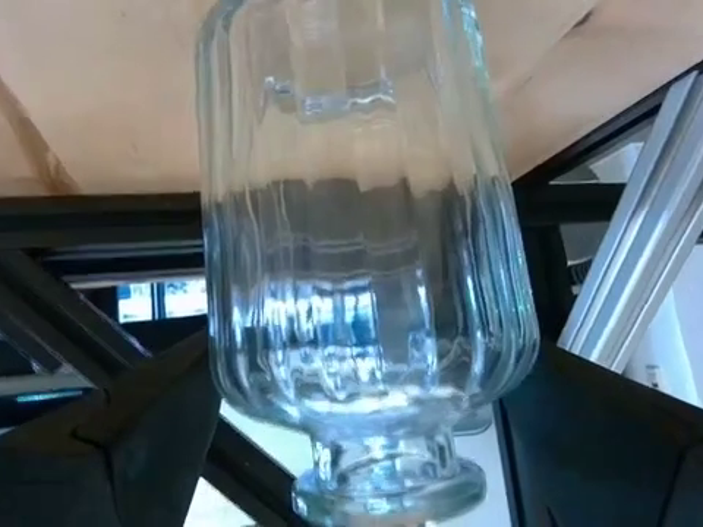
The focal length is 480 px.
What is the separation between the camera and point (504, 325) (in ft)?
0.271

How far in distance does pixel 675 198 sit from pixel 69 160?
0.641 ft

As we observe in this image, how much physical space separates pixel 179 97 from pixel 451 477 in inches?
4.44

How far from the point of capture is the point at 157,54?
109 mm

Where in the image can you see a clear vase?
[358, 264]

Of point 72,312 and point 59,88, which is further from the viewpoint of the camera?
point 72,312

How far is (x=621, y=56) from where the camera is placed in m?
0.135

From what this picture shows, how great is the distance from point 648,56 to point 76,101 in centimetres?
15.7

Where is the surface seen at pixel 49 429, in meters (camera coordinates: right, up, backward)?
(-0.039, -0.022, -0.059)

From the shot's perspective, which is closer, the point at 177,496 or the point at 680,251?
the point at 177,496

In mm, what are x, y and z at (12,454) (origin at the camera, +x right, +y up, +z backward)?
(-32, -18, -42)

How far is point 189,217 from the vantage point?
189mm

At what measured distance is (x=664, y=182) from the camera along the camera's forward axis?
157 mm

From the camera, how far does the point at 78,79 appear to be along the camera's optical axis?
0.369 feet

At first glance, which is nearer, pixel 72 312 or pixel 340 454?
pixel 340 454

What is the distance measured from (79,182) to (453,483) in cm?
15.9

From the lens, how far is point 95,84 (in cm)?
11.5

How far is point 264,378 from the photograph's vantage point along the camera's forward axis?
7.9cm
